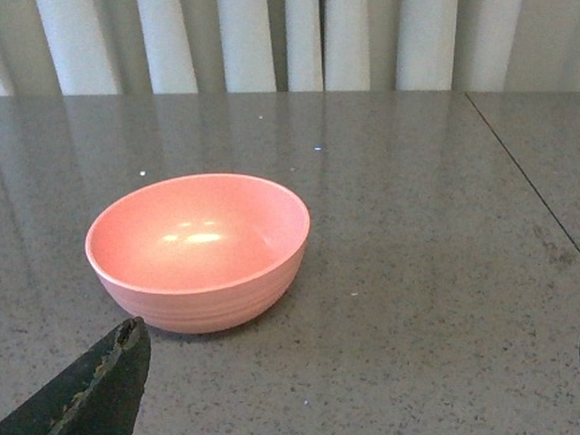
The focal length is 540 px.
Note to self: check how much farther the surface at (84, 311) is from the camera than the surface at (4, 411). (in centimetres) 6.8
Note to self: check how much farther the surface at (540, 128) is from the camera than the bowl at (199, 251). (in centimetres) 20.2
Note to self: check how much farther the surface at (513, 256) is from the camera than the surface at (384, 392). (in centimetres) 10.3
